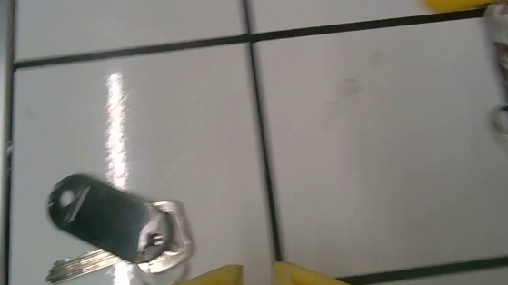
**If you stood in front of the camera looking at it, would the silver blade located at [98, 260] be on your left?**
No

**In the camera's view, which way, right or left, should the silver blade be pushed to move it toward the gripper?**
Right

